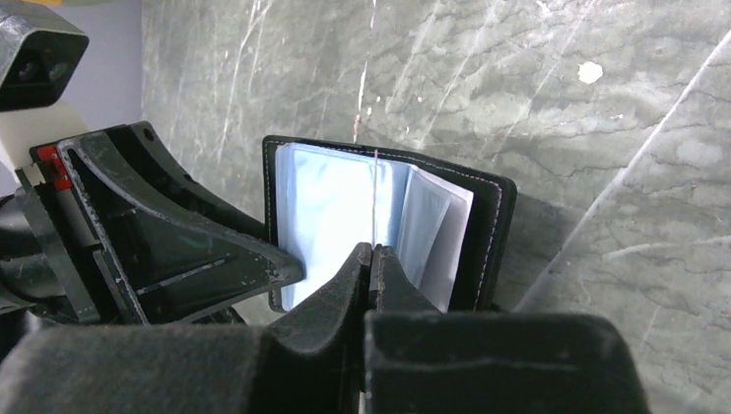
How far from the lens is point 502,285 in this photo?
16.1 cm

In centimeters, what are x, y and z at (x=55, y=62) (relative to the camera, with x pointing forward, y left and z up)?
(20.8, 14.5, 6.8)

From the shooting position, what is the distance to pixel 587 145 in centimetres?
13.2

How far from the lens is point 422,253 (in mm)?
183

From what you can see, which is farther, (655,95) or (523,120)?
(523,120)

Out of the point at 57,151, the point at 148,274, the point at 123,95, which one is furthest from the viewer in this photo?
the point at 123,95

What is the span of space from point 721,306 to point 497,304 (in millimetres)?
73

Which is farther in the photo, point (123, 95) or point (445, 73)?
point (123, 95)

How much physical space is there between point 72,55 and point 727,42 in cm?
26.3

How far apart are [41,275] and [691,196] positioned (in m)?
0.269

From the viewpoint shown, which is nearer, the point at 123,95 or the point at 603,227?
the point at 603,227

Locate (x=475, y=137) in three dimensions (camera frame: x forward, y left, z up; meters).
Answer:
(0.167, -0.044, 0.028)

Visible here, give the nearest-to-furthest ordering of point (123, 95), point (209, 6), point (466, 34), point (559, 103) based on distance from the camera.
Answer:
1. point (559, 103)
2. point (466, 34)
3. point (209, 6)
4. point (123, 95)

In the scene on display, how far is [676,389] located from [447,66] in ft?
0.451

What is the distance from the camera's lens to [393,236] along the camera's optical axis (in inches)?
7.64

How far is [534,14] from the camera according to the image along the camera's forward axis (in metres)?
0.144

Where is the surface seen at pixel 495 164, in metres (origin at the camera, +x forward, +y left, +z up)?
(0.161, -0.050, 0.016)

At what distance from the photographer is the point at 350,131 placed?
0.232 m

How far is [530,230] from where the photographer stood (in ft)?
0.493

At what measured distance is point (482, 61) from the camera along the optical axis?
0.532ft

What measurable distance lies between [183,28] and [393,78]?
33.8cm

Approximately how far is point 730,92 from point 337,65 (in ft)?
0.593

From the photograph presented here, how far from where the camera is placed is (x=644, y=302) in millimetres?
122
